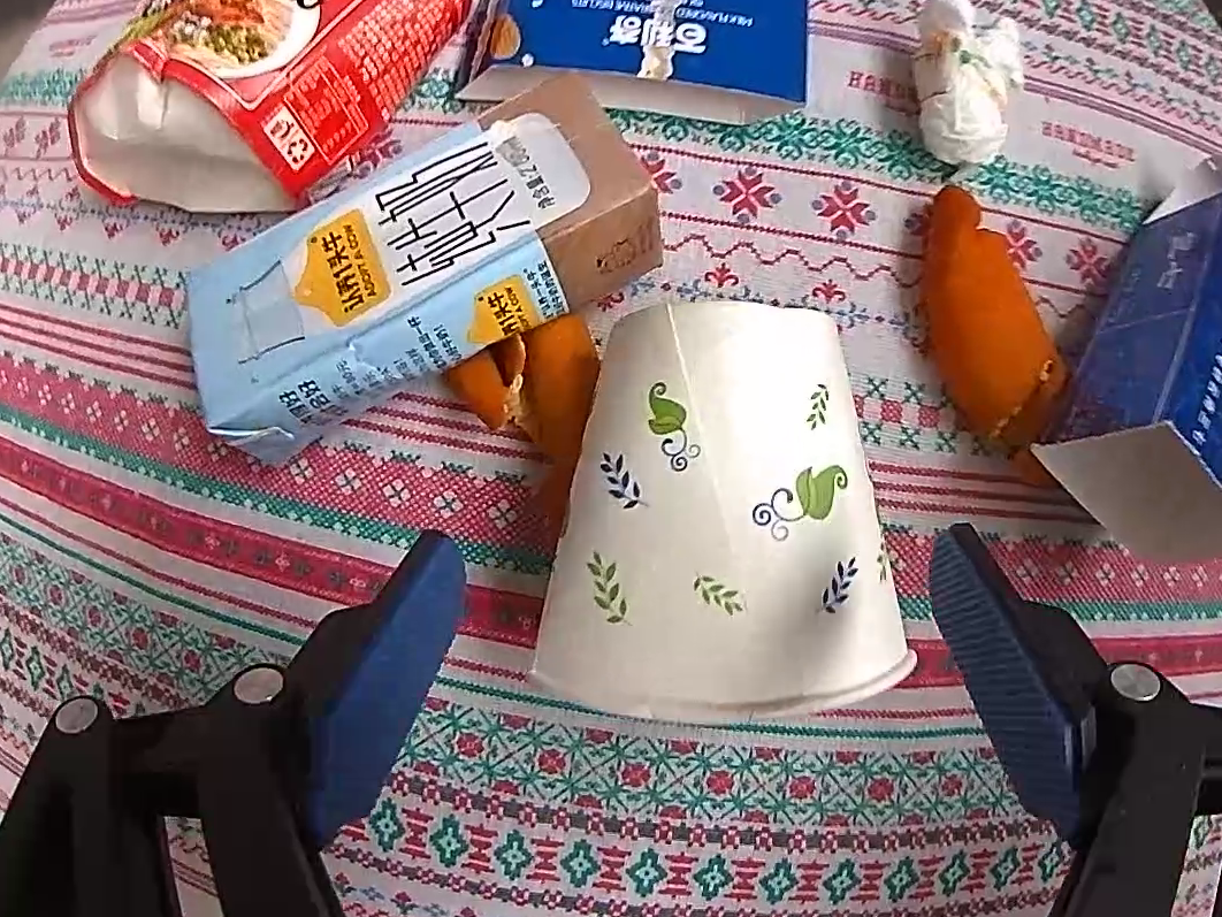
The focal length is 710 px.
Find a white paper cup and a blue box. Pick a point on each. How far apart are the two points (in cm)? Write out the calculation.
White paper cup: at (720, 579), depth ~ 12.5 cm
Blue box: at (1174, 433), depth ~ 12.8 cm
Offset across the image ~ 10.2 cm
Depth offset = 12.8 - 12.5 = 0.3 cm
Distance = sqrt(offset across the image**2 + depth offset**2) = sqrt(10.2**2 + 0.3**2) = 10.2 cm
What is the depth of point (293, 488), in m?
0.171
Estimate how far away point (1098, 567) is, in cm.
18.4
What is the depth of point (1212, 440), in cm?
13.1
